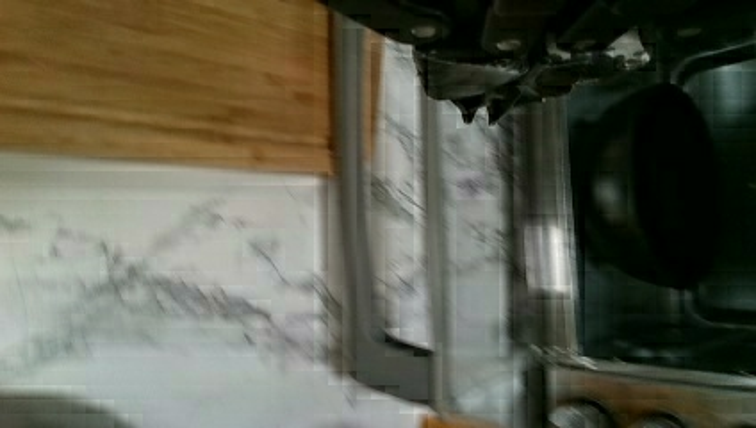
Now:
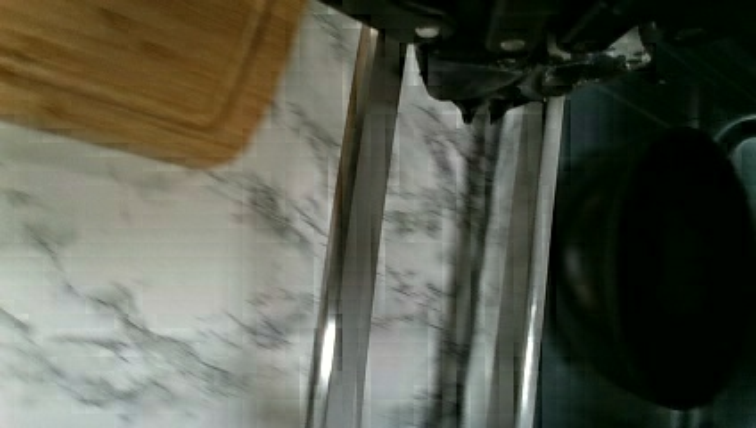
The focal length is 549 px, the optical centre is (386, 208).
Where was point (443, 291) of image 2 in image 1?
[505, 234]
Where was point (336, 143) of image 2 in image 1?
[414, 135]
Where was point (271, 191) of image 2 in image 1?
[383, 183]
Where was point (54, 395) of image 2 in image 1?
[288, 356]
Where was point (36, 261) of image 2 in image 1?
[258, 266]
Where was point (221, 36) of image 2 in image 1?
[342, 76]
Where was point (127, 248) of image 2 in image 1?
[308, 245]
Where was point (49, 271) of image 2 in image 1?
[267, 272]
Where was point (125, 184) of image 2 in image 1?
[297, 199]
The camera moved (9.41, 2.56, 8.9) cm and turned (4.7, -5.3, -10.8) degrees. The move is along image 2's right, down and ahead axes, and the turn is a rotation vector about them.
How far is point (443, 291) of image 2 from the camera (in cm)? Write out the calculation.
In image 1: (505, 234)
Lens distortion: small
Corrected for the turn = (505, 234) rotated by (-4.7, 5.3, 10.8) degrees = (549, 308)
Disparity in x = 549 - 443 = 106 px
Pixels from centre = 549 - 386 = 163 px
Depth = (focal length * move right - pixels from centre * move ahead) / disparity = (549 * 9.41 - 163 * 8.9) / 106 = (5166.09 - 1450.7) / 106 = 3715.39 / 106 = 35.1 cm
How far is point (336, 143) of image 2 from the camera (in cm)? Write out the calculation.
In image 1: (414, 135)
Lens distortion: small
Corrected for the turn = (414, 135) rotated by (-4.7, 5.3, 10.8) degrees = (474, 191)
Disparity in x = 474 - 336 = 138 px
Pixels from centre = 474 - 386 = 88 px
Depth = (focal length * move right - pixels from centre * move ahead) / disparity = (549 * 9.41 - 88 * 8.9) / 138 = (5166.09 - 783.2) / 138 = 4382.89 / 138 = 31.8 cm
